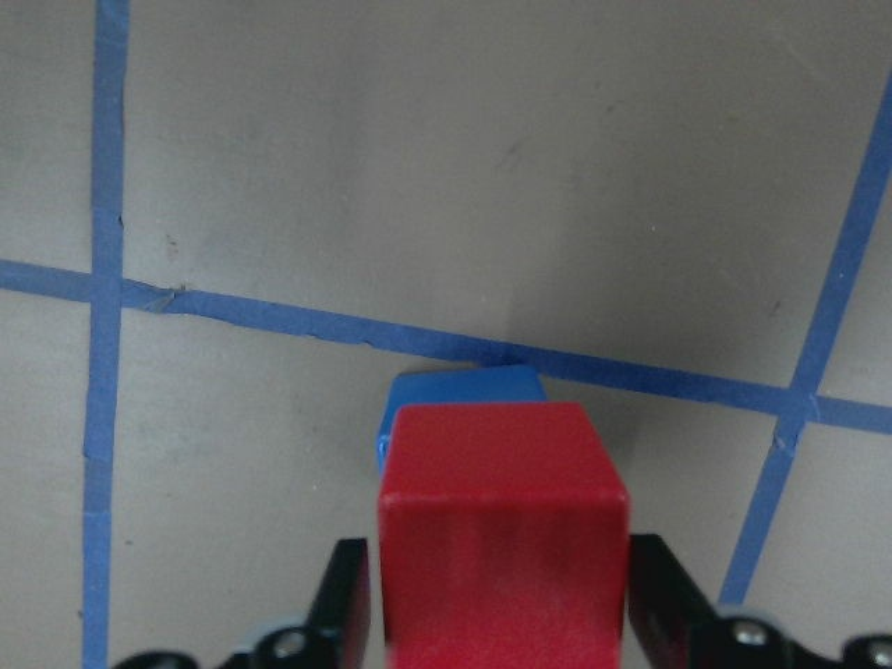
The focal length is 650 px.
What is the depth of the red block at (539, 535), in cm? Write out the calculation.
Actual span ≈ 4.8 cm
Opposite edges: (381, 535), (627, 535)
Span in pixels = 627 − 381 = 246 px
Depth = focal length × actual span / span in pixels = 650 × 4.8 / 246 = 12.7 cm
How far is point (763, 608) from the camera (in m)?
0.245
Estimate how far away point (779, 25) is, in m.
0.191
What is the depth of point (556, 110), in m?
0.197
